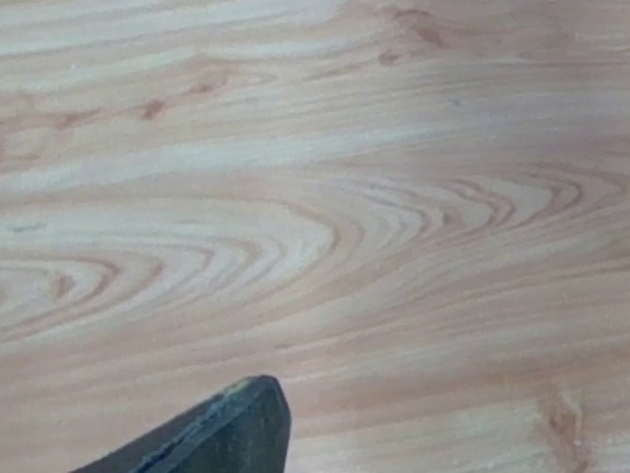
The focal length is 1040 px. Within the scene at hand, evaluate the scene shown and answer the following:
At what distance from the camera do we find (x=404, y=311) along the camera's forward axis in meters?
0.418

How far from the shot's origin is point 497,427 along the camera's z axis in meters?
0.401

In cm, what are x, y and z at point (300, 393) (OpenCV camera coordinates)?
(-0.4, 6.1, 41.3)

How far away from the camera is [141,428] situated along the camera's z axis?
0.416 meters

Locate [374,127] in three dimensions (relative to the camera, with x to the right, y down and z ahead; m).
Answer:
(0.026, -0.045, 0.439)

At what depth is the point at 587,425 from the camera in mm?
398

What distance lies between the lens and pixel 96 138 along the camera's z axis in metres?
0.449

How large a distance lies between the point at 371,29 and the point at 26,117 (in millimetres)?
141

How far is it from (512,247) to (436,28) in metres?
0.101

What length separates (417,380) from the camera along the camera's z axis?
0.410 m

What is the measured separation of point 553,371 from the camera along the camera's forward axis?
1.328 feet

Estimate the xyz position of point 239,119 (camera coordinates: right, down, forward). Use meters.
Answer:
(-0.027, -0.047, 0.446)

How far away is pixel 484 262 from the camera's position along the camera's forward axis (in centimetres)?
42.0

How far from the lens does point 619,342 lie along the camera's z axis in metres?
0.405
